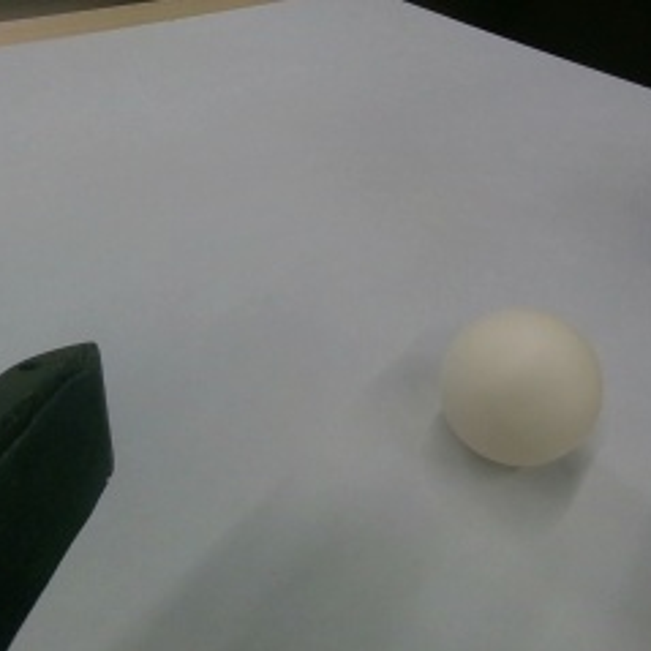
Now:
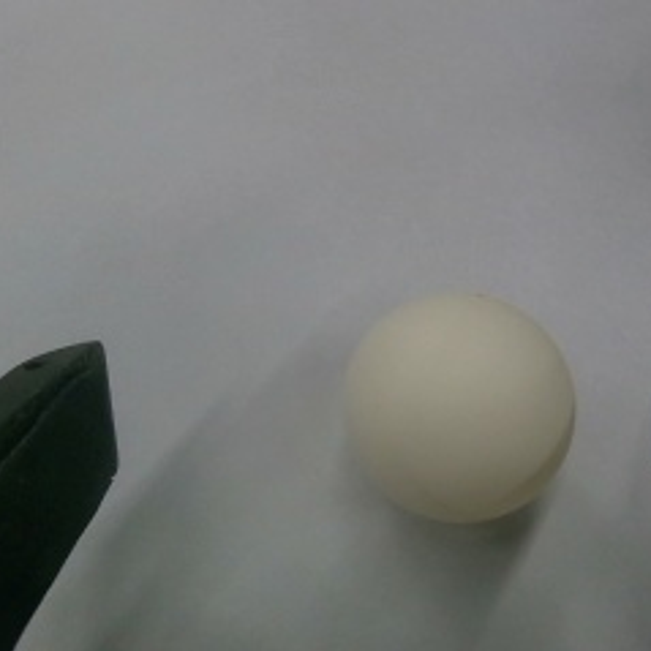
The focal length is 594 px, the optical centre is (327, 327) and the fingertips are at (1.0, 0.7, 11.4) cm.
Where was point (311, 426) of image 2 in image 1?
[407, 411]
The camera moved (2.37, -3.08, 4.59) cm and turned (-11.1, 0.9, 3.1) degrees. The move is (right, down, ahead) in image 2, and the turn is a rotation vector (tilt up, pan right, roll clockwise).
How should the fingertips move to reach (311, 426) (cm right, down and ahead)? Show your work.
In image 1: (407, 411)
Lens distortion: small
With the camera's turn undone = (407, 411) rotated by (11.1, -0.9, -3.1) degrees = (398, 291)
Shift in y = 291 - 426 = -135 px
Pixels from centre = 291 - 327 = -36 px
Depth = (focal length * move down - pixels from centre * move ahead) / shift = (594 * (-3.08) - (-36) * 4.59) / (-135) = (-1829.52 - (-165.24)) / (-135) = -1664.28 / (-135) = 12.3 cm
Right of the camera = (x - centre x) * depth / focal length = (311 - 327) * 12.3 / 594 = -0.3 cm
Down from the camera = (y - centre y) * depth / focal length = (426 - 327) * 12.3 / 594 = 2.1 cm
From the fingertips = (right, down, depth) - fingertips = (-0.3, 2.1, 12.3) - (1.0, 0.7, 11.4) = (-1.3, 1.4, 0.9) cm
Between the fingers? maybe
